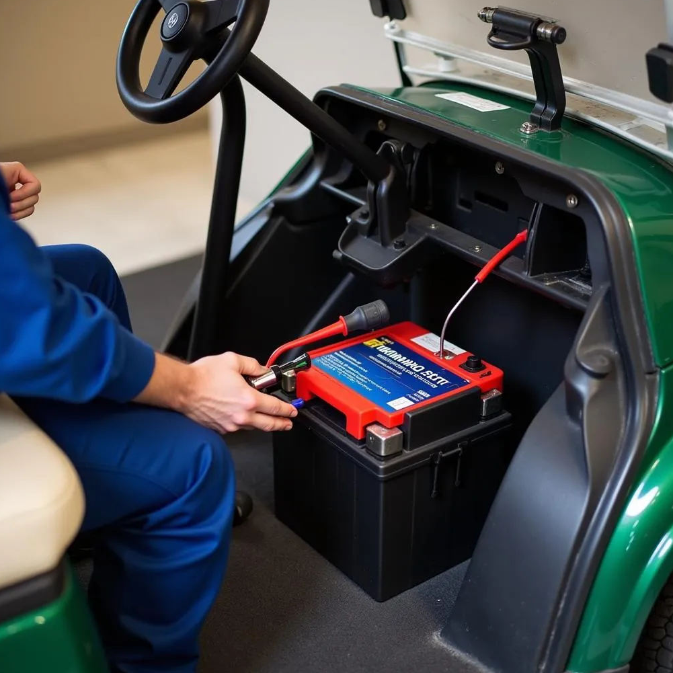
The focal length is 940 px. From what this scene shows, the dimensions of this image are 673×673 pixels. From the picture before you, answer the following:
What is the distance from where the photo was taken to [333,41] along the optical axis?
8.06 ft

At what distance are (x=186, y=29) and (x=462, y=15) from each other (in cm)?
44

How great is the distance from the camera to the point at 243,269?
5.56ft

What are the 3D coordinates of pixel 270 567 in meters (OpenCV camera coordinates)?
(-0.11, 0.38, 1.53)

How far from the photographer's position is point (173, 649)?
1.19 m

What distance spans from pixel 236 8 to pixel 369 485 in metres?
0.70

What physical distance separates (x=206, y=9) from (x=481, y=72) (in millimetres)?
548

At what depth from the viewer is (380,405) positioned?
136cm

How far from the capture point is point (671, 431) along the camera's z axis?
3.89 ft

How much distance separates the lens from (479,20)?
4.75 ft

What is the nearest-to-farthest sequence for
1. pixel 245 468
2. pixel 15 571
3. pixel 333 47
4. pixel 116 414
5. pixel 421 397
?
pixel 15 571 → pixel 116 414 → pixel 421 397 → pixel 245 468 → pixel 333 47

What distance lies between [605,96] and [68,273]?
0.81 metres

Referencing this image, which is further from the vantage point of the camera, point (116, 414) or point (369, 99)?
point (369, 99)

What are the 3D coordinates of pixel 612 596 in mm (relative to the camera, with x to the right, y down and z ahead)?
(342, 322, 1161)

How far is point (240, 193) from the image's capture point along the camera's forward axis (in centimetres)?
310

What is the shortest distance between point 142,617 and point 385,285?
632mm

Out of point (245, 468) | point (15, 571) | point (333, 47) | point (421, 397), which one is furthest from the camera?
point (333, 47)

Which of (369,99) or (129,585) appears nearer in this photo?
(129,585)

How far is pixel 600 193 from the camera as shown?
1165mm

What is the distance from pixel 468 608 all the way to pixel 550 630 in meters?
0.13

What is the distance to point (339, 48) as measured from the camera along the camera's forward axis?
245 centimetres

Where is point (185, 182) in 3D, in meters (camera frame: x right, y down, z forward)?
(-0.55, -0.56, 3.39)

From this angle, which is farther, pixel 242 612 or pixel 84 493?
pixel 242 612
